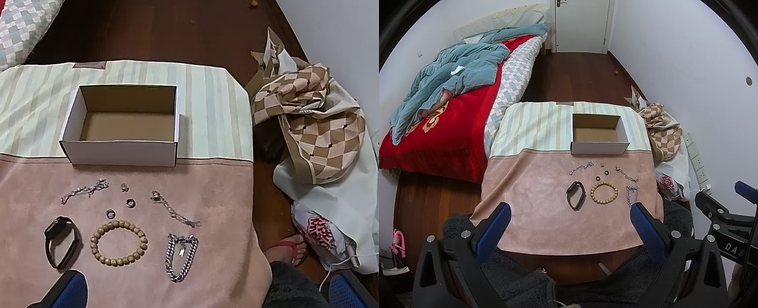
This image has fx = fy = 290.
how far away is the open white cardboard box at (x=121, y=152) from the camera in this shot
That's 17.1 inches.
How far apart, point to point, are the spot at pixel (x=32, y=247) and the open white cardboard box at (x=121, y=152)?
They're about 8.0 inches apart.
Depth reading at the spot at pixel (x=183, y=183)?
It's roughly 18.0 inches from the lens.
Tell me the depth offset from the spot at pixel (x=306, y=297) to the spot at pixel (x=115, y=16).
My estimate is 45.2 inches.
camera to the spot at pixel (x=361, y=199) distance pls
The depth is 29.0 inches.
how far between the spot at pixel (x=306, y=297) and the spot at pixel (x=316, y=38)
I get 46.8 inches.
